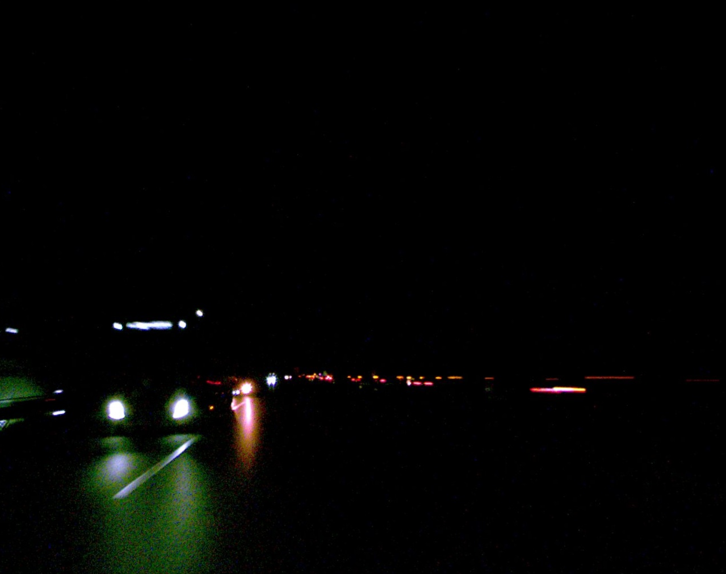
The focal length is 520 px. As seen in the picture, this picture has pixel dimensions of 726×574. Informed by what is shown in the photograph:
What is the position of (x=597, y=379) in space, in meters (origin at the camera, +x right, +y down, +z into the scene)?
(18.93, 7.61, 45.53)

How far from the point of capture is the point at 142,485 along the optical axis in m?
7.34

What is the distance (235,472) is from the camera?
839 cm

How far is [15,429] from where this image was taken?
428 inches

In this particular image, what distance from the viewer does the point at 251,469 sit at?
27.9 ft

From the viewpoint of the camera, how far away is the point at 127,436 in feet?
45.4

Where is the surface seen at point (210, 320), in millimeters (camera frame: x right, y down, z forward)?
(-5698, 1070, 18758)

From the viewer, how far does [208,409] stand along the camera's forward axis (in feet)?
54.9

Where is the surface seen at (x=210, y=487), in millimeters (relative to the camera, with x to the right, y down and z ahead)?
(-2264, 2939, 7181)

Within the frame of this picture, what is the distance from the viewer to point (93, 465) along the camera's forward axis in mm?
9180

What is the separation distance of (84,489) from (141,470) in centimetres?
167

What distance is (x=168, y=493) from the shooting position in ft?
22.5

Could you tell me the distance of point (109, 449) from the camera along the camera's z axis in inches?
449
